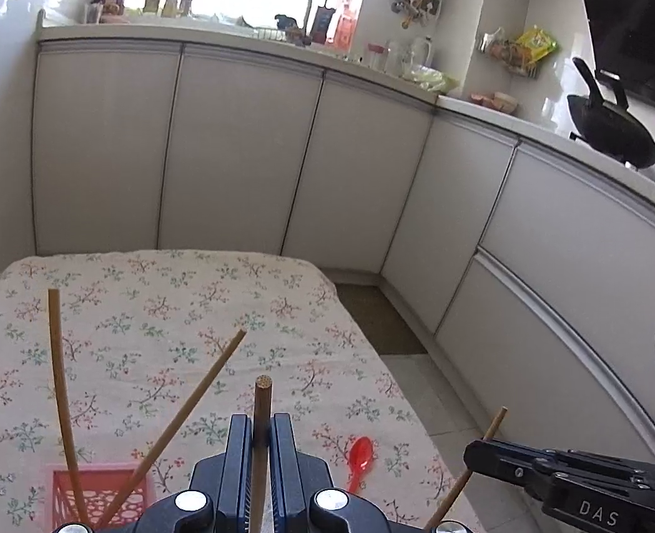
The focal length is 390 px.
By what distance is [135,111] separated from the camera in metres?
0.90

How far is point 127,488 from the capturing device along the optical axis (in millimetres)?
201

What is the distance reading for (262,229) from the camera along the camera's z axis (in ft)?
3.99

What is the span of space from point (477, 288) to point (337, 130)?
0.61 m

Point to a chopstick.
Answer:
[261,453]

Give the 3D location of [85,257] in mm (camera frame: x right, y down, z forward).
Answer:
(-422, -30, 583)

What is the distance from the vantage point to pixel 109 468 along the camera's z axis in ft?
0.67

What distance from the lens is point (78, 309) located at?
472mm

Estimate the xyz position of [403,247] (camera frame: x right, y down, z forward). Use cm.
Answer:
(27.0, -7.3, 135.9)

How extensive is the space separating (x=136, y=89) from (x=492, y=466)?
1085 millimetres

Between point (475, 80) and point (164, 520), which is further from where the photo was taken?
point (475, 80)

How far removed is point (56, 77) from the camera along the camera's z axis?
0.76 meters

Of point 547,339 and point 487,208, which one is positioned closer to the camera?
point 547,339

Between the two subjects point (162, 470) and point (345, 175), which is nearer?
point (162, 470)

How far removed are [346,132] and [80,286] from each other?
898 millimetres

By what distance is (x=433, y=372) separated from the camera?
116.3 centimetres

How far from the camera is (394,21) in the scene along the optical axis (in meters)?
1.52

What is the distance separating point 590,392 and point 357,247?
3.004 feet
